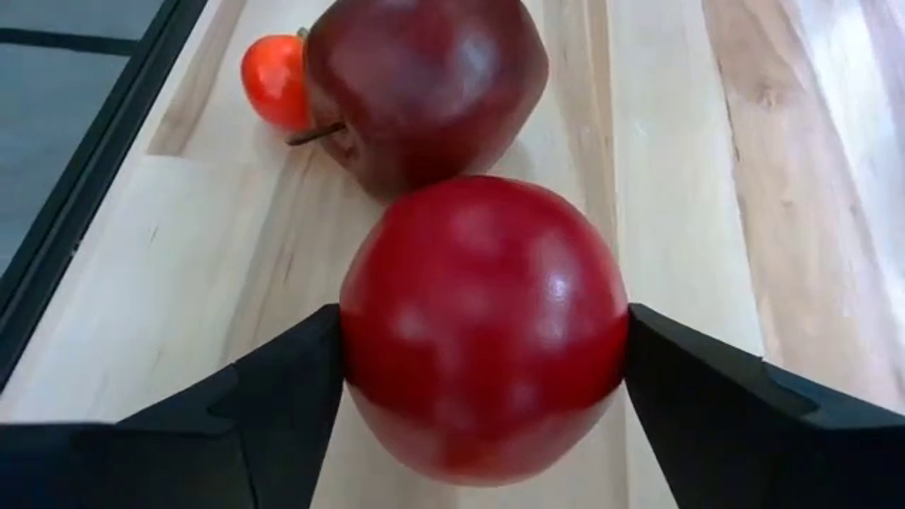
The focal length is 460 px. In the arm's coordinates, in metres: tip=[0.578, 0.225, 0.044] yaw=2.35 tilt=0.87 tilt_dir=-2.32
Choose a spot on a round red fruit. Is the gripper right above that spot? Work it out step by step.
Round red fruit: pixel (481, 325)
Spot straight below the gripper: (494, 329)
Error right in the picture ≈ -0.004 m
Error up in the picture ≈ -0.009 m
Picture right, in the arm's axes = (cos(yaw), sin(yaw)) = (cos(2.35), sin(2.35)) = (-0.703, 0.711)
Picture up, in the arm's axes = (-sin(yaw), cos(yaw)) = (-0.711, -0.703)
Move = error right × picture right + error up × picture up = -0.004 × (-0.703, 0.711) + (-0.009) × (-0.711, -0.703) = (0.009, 0.003) m
Goal = tip + move = (0.578, 0.225) + (0.009, 0.003) = (0.587, 0.228) m
Distance to move = √(0.009² + 0.003²) = 0.009 m
Lined up (within 0.02 m)? 0.009 < 0.02, so yes
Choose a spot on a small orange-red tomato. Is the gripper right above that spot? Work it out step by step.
Small orange-red tomato: pixel (272, 77)
Spot straight below the gripper: (494, 329)
Error right in the picture ≈ -0.072 m
Error up in the picture ≈ 0.091 m
Picture right, in the arm's axes = (cos(yaw), sin(yaw)) = (cos(2.35), sin(2.35)) = (-0.703, 0.711)
Picture up, in the arm's axes = (-sin(yaw), cos(yaw)) = (-0.711, -0.703)
Move = error right × picture right + error up × picture up = -0.072 × (-0.703, 0.711) + 0.091 × (-0.711, -0.703) = (-0.014, -0.115) m
Goal = tip + move = (0.578, 0.225) + (-0.014, -0.115) = (0.564, 0.110) m
Distance to move = √((-0.014)² + (-0.115)²) = 0.116 m
Lined up (within 0.02 m)? 0.116 ≥ 0.02, so no
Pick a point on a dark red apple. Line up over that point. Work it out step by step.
Dark red apple: pixel (426, 85)
Spot straight below the gripper: (494, 329)
Error right in the picture ≈ -0.016 m
Error up in the picture ≈ 0.059 m
Picture right, in the arm's axes = (cos(yaw), sin(yaw)) = (cos(2.35), sin(2.35)) = (-0.703, 0.711)
Picture up, in the arm's axes = (-sin(yaw), cos(yaw)) = (-0.711, -0.703)
Move = error right × picture right + error up × picture up = -0.016 × (-0.703, 0.711) + 0.059 × (-0.711, -0.703) = (-0.031, -0.053) m
Goal = tip + move = (0.578, 0.225) + (-0.031, -0.053) = (0.547, 0.172) m
Distance to move = √((-0.031)² + (-0.053)²) = 0.061 m
Lined up already (within 0.02 m)? 0.061 ≥ 0.02, so no
